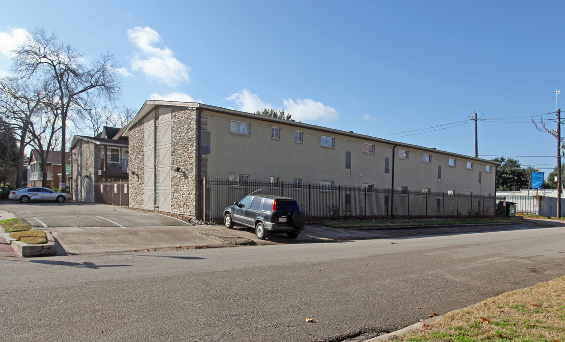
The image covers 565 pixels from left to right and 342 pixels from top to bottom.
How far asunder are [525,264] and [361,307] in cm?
648

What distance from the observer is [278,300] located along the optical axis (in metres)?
5.50

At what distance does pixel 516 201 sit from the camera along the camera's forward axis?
44094 millimetres

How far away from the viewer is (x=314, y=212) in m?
22.3

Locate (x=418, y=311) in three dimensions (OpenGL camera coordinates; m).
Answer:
(1.93, -2.00, -5.35)

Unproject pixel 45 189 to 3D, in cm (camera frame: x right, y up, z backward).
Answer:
(-2027, -156, -3219)

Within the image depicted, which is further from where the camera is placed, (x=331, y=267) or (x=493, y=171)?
(x=493, y=171)

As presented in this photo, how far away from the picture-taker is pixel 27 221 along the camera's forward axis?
14.9 m

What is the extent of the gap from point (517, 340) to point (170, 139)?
19.2 m

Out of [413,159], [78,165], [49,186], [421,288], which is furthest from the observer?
[49,186]

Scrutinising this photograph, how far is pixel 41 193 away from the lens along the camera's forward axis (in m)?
31.9

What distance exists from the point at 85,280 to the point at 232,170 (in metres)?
13.5

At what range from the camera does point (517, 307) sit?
5344 mm

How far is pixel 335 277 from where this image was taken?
716 cm

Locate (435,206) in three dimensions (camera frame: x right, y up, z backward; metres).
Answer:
(12.29, -2.84, -30.31)

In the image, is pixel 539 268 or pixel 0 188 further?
pixel 0 188

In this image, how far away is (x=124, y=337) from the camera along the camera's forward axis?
395 cm

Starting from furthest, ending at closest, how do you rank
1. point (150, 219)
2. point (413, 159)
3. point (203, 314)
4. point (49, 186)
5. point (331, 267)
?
point (49, 186), point (413, 159), point (150, 219), point (331, 267), point (203, 314)

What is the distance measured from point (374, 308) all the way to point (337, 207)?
17404mm

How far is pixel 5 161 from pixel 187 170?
1628 inches

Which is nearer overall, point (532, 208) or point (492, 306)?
point (492, 306)

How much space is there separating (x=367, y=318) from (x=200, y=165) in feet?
47.3

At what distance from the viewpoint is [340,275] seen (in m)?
7.34
